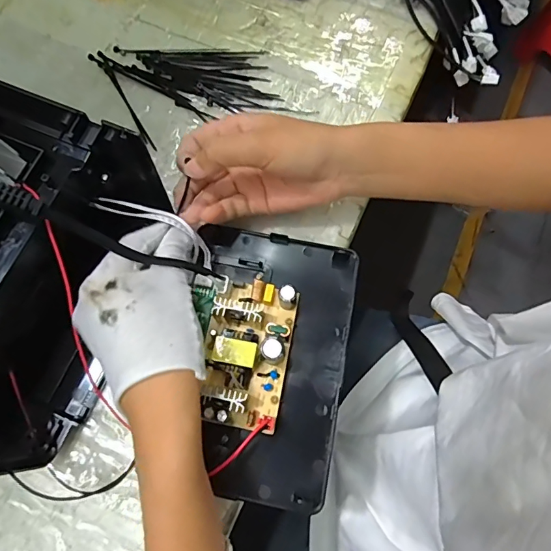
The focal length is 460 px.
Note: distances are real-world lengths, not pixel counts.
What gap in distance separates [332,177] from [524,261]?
102.0 cm

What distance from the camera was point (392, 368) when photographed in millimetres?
499

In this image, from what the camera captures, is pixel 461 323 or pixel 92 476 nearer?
pixel 92 476

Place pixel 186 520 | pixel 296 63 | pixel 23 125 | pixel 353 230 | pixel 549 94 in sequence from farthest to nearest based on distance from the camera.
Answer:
pixel 549 94, pixel 296 63, pixel 353 230, pixel 23 125, pixel 186 520

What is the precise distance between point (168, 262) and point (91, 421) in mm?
137

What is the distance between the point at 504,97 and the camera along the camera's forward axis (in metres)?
1.349

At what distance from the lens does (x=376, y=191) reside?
0.343 meters

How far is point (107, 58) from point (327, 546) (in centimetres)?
51.5

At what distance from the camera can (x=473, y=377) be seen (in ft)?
1.104

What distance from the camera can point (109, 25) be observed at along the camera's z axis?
1.417 ft

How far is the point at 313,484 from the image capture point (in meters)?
0.307

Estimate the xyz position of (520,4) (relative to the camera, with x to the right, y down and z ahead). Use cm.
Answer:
(24.7, -27.3, 46.1)

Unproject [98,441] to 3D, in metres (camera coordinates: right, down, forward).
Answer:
(-0.126, 0.119, 0.326)

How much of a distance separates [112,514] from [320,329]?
7.55 inches

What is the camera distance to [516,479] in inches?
10.59

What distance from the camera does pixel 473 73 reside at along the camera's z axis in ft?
1.432

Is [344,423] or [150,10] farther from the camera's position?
[344,423]

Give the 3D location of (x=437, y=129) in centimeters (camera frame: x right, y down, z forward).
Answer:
(11.7, -10.5, 33.0)

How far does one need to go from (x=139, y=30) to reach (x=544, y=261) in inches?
43.26

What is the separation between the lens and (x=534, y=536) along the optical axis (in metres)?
0.243

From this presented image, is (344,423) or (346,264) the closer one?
(346,264)

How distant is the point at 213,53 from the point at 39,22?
0.559 feet

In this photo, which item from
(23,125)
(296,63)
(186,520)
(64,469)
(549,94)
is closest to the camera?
(186,520)
